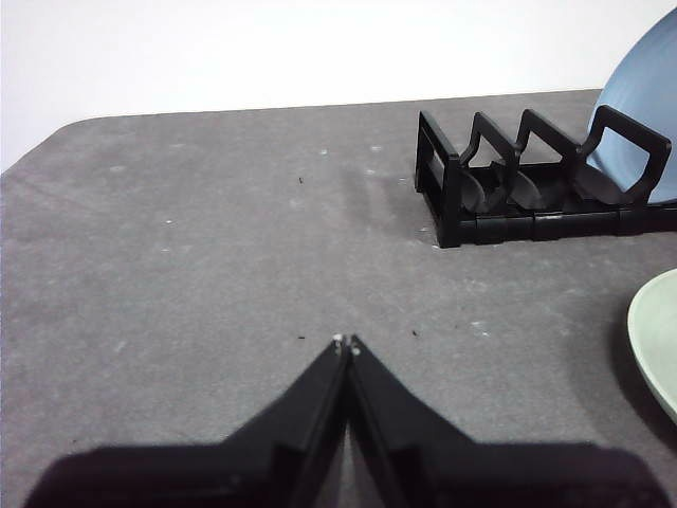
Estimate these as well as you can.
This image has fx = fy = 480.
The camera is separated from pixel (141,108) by 728 millimeters.
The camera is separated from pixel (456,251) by 389 millimeters.
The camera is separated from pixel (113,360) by 296 millimeters.
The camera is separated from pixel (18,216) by 462 millimeters.
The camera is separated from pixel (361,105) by 742 millimeters.
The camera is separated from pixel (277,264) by 381 millimeters.
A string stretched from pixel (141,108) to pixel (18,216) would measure 323 millimeters.
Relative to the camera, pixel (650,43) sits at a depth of 456 millimeters.
